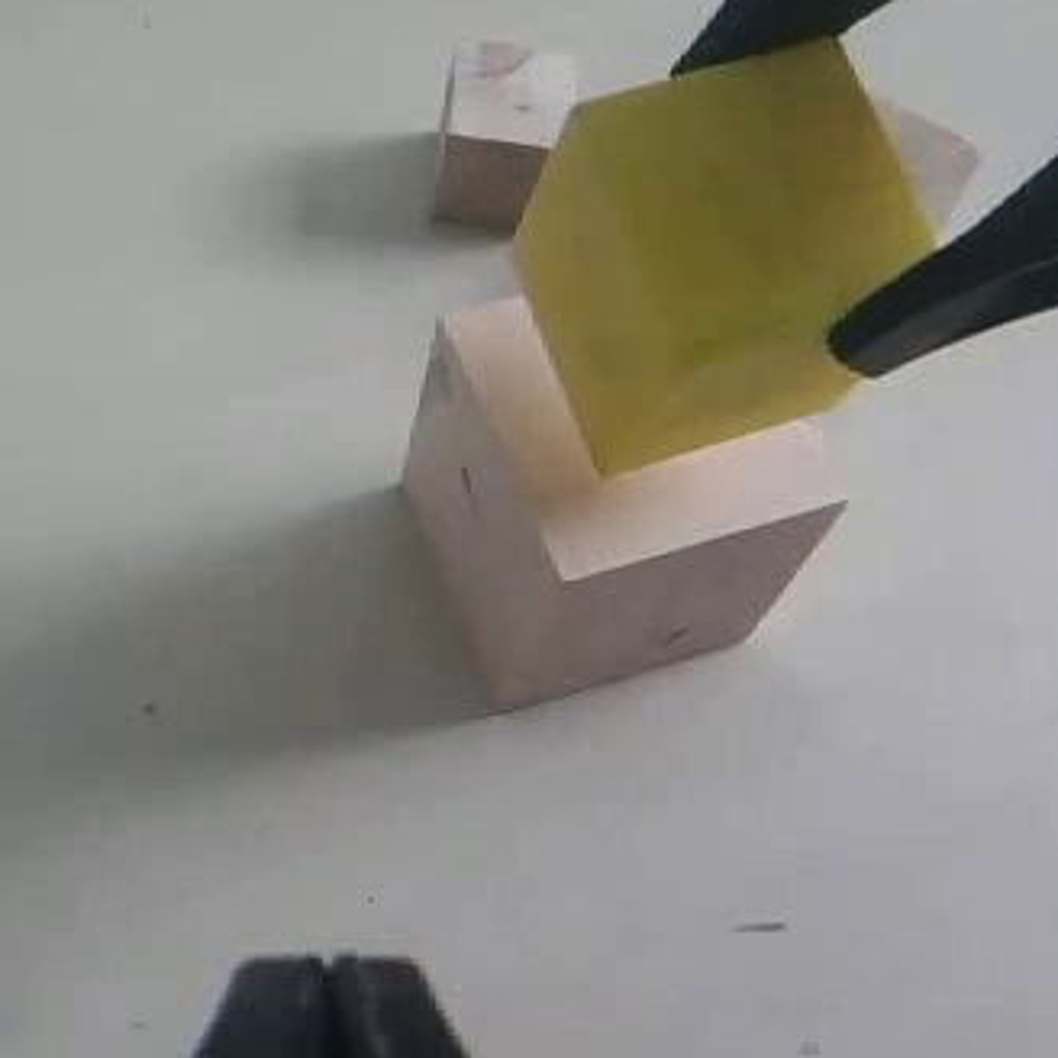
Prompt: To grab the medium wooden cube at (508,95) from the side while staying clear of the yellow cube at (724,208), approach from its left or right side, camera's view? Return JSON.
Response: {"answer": "left"}

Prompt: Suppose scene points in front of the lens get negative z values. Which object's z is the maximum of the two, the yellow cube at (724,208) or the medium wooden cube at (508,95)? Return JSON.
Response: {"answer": "the yellow cube"}

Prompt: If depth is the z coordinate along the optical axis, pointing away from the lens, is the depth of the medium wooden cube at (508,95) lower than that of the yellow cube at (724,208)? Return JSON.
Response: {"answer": "no"}

